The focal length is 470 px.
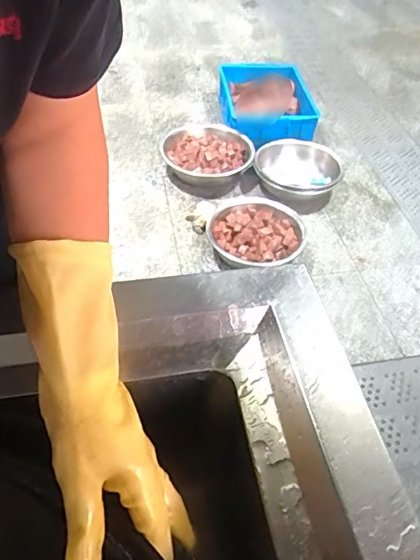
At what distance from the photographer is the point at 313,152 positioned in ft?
6.323

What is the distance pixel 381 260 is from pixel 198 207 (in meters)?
0.701

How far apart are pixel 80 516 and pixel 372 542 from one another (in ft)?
0.674

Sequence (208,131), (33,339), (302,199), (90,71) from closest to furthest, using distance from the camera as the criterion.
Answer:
(90,71) < (33,339) < (302,199) < (208,131)

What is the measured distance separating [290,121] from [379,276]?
0.854 metres

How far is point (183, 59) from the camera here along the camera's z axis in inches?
106.53

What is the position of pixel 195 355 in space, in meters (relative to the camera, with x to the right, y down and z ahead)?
(-0.014, 0.072, 0.450)

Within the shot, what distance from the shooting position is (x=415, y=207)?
183.8 centimetres

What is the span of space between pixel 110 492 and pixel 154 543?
1.96 inches

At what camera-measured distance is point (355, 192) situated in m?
1.968

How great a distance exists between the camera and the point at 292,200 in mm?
1805

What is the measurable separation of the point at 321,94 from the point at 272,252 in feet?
4.742

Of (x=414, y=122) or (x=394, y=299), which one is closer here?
(x=394, y=299)

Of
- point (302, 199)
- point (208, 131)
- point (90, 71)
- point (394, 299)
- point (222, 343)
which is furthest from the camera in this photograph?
point (208, 131)

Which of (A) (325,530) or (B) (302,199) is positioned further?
(B) (302,199)

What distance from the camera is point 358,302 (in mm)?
1589

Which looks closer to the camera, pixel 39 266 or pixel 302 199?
pixel 39 266

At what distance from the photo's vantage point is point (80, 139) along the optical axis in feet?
1.258

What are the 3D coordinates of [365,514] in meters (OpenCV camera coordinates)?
(0.110, 0.166, 0.338)

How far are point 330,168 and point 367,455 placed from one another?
1.680 m

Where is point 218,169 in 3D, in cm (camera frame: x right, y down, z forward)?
(3.3, -45.3, 192.4)

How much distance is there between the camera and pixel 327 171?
6.204ft

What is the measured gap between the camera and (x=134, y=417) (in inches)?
15.15
